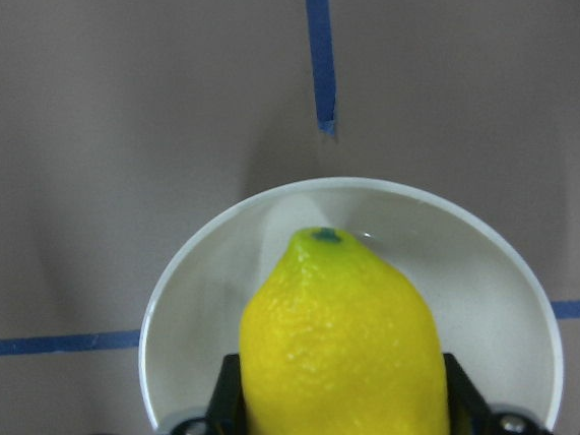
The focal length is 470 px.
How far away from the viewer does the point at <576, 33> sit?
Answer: 19.4 cm
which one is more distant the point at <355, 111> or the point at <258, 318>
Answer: The point at <355, 111>
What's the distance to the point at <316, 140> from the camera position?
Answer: 21.9 cm
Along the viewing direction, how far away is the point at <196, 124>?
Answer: 22.3 cm
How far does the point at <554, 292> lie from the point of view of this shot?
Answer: 22.5 cm
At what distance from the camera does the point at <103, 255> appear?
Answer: 24.7 cm
